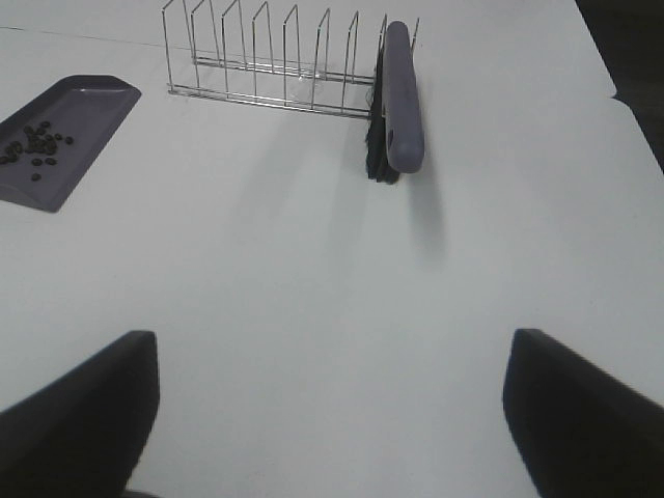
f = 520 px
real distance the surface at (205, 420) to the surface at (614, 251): 15.7 inches
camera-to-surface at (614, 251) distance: 19.6 inches
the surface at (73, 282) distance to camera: 17.3 inches
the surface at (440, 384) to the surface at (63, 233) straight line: 14.0 inches
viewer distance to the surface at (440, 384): 15.4 inches
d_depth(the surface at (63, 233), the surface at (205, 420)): 4.5 inches
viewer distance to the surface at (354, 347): 16.1 inches
